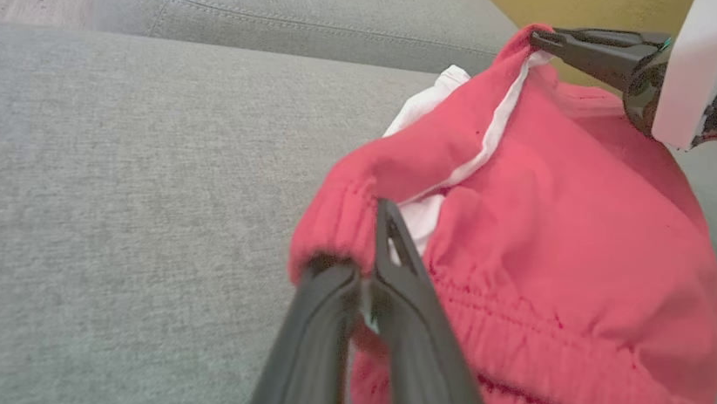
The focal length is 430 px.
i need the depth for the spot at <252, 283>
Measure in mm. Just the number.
148
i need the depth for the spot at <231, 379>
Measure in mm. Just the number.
126
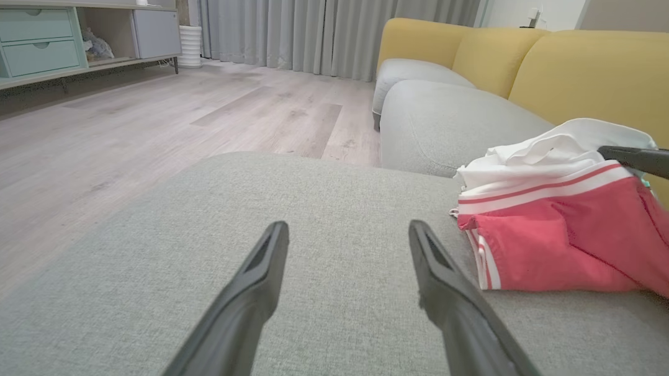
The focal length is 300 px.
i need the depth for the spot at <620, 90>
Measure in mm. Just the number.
815
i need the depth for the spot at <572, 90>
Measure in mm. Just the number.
1031
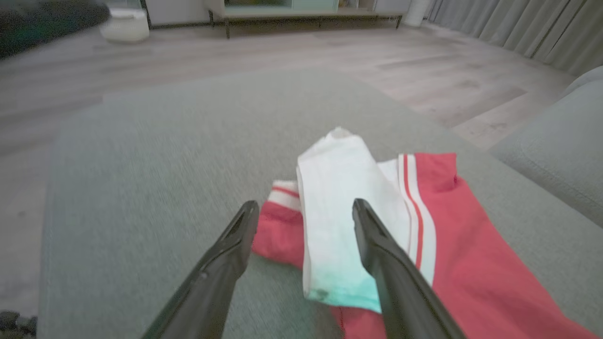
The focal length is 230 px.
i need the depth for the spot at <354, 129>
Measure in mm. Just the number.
290
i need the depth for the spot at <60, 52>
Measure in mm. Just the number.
1327
